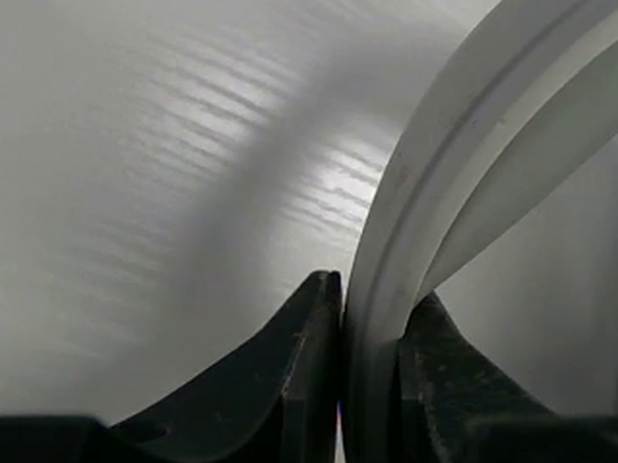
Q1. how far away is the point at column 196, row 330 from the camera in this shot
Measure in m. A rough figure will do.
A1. 0.17 m, roughly.

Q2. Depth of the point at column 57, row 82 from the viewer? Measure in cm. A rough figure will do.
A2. It's roughly 16 cm from the lens.

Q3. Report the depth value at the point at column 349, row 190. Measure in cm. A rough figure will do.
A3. About 19 cm from the camera.

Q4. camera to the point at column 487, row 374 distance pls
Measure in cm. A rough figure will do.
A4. It's about 9 cm away.

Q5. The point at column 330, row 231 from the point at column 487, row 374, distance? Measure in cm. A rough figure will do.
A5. It comes to 9 cm.

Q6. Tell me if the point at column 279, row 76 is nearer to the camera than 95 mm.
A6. no

